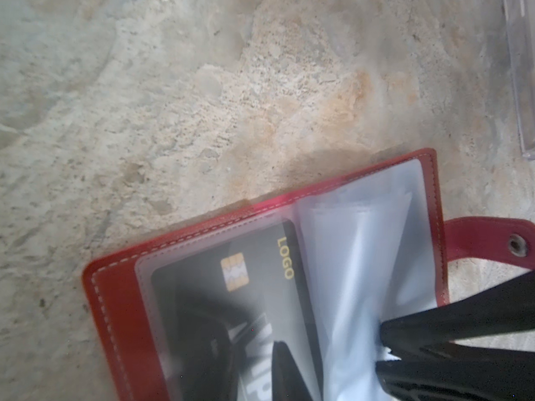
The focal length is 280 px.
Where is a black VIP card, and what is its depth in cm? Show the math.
Pixel: (233, 300)
Opposite edges: (169, 353), (313, 316)
Span in pixels = sqrt((313 - 169)**2 + (353 - 316)**2) = 149 px
True span ~ 5.6 cm
Depth = focal length * true span / span in pixels = 280 * 5.6 / 149 = 10.5 cm
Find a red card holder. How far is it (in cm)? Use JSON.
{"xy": [505, 240], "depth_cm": 12.2}
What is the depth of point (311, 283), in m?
0.12
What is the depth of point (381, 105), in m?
0.13
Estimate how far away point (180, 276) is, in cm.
9.3
